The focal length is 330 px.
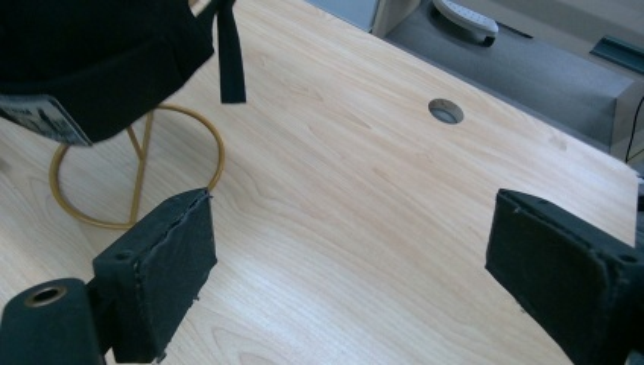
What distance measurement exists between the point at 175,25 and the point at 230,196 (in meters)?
0.18

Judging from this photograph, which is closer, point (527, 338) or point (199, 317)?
point (199, 317)

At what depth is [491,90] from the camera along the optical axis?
151.3cm

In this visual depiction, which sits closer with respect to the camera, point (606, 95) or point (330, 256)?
point (330, 256)

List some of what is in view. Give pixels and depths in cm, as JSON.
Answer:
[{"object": "stand", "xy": [140, 178], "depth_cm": 31.6}, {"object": "cap", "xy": [91, 61], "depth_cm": 14.9}]

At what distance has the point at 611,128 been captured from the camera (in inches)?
57.96

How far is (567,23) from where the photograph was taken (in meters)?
1.11

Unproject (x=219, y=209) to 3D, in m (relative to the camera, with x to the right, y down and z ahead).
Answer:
(-0.096, 0.025, 0.311)

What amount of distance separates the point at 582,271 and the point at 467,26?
6.327 ft

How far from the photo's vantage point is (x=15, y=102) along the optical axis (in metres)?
0.15

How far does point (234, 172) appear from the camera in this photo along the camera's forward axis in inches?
13.28

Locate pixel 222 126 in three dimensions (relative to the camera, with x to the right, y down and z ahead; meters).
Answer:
(-0.111, -0.062, 0.370)

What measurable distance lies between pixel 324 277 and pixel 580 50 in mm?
1351

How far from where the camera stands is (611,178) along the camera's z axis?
0.41 meters

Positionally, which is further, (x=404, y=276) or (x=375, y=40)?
(x=375, y=40)

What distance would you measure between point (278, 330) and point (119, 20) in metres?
0.23

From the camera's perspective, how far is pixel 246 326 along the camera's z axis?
256mm

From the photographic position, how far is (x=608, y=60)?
1.10 meters
